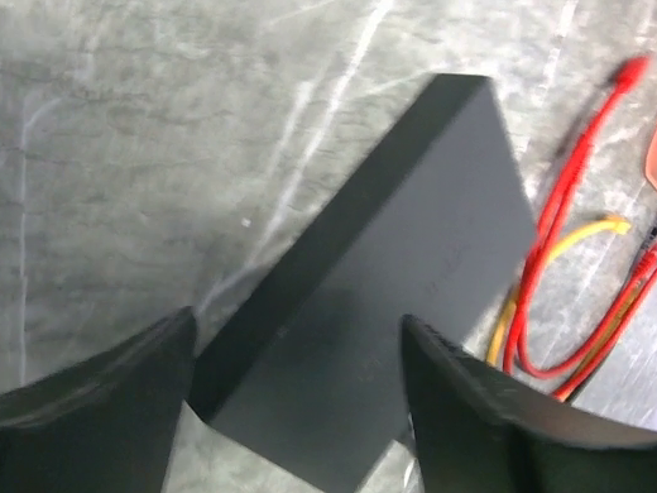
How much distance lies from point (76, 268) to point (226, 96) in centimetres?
6.6

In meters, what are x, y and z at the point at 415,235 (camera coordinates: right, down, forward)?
(0.032, -0.004, 0.184)

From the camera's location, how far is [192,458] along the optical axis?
18.1cm

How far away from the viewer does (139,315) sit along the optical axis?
151 millimetres

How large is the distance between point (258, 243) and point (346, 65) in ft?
0.228

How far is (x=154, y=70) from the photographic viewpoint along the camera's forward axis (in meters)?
0.134

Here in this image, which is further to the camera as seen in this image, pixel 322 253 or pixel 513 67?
pixel 513 67

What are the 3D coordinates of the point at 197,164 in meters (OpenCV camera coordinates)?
(-0.040, -0.025, 0.150)

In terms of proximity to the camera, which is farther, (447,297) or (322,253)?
(447,297)

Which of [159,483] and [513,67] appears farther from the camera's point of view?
[513,67]

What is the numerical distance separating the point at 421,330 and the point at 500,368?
0.728 feet

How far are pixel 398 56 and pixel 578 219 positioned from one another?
210mm

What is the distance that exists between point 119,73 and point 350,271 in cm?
9.1

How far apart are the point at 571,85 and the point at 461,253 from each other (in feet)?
0.459

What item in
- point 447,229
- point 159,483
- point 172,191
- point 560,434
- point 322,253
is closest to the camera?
point 560,434

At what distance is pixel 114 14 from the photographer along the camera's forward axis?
12.4 cm

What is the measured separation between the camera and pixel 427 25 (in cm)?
19.5

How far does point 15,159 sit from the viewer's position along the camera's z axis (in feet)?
0.389

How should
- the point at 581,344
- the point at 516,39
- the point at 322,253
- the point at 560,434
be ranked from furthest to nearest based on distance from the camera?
the point at 581,344
the point at 516,39
the point at 322,253
the point at 560,434

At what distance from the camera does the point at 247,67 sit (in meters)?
0.151

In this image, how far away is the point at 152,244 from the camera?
0.483 feet

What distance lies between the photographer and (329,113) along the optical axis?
17.6 cm

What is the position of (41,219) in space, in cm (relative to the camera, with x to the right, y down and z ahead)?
(-7.5, -0.7, 12.6)
